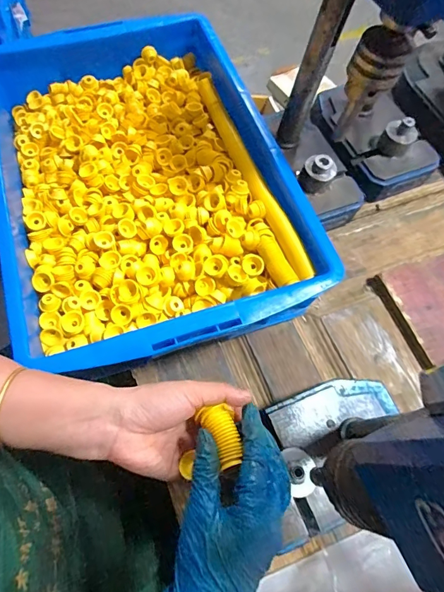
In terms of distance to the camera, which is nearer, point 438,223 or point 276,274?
point 276,274

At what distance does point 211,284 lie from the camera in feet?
1.551

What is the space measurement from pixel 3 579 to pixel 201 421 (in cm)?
18.6

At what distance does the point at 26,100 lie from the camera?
568 millimetres

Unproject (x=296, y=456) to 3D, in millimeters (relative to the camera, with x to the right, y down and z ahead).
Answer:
(65, 151, 417)

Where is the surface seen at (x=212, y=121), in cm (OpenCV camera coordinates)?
(-2.0, -26.2, 56.3)

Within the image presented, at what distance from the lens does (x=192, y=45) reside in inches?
23.70

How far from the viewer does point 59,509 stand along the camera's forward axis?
1.312ft

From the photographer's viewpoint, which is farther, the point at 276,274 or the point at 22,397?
the point at 276,274

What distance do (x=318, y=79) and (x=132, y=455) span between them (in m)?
0.458

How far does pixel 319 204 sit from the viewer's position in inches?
21.84

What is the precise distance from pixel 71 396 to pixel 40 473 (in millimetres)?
145

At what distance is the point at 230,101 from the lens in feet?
1.793

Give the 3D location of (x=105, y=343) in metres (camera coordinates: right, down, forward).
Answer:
(-0.118, 0.043, 0.381)

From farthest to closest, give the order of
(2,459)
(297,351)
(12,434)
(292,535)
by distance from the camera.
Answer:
1. (297,351)
2. (292,535)
3. (2,459)
4. (12,434)

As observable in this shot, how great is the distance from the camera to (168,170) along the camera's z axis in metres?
0.540

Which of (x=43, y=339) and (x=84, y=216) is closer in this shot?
(x=43, y=339)

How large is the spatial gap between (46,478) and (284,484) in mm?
238

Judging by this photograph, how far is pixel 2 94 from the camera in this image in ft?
1.790

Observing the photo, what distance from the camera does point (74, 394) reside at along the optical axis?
12.43 inches

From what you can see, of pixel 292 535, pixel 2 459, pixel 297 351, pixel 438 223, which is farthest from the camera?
pixel 438 223

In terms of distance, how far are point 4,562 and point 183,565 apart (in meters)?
0.143

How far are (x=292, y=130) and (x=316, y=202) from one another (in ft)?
0.350
